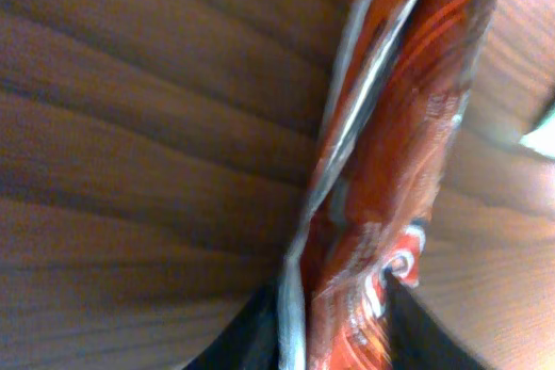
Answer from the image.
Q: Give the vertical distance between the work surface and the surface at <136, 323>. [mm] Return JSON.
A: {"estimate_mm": 0}
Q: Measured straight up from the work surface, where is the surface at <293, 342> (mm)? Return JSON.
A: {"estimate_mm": 17}
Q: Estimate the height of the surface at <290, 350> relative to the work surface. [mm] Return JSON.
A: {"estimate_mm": 17}
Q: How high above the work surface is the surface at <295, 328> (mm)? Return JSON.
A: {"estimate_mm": 17}
